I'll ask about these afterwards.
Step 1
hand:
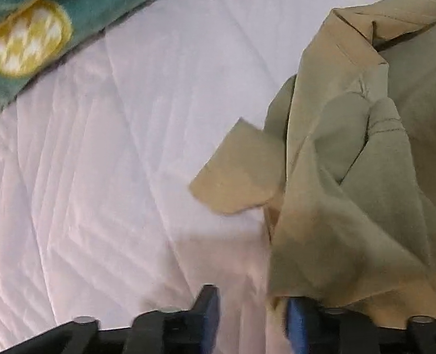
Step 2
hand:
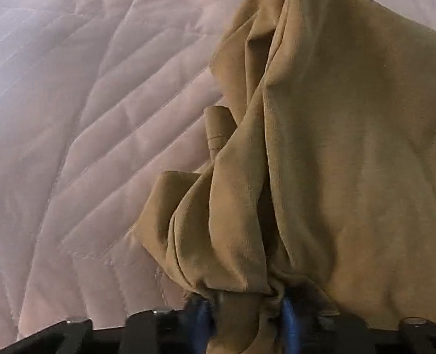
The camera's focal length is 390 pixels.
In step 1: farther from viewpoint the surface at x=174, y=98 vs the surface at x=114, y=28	The surface at x=114, y=28
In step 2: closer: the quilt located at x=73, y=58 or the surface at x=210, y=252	The surface at x=210, y=252
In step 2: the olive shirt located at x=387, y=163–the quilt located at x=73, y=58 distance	0.173 meters
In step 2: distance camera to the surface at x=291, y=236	0.124 meters
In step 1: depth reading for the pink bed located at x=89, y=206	0.341 meters
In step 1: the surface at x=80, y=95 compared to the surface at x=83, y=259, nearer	The surface at x=83, y=259
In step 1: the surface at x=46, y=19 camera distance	0.340 meters
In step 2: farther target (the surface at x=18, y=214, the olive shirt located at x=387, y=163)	The surface at x=18, y=214
